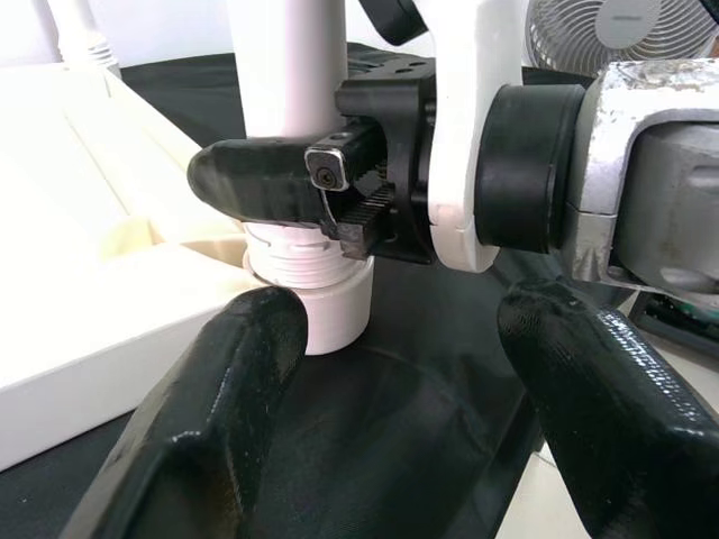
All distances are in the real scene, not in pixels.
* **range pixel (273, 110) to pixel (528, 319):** 10.4 cm
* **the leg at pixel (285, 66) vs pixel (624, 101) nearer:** pixel (624, 101)
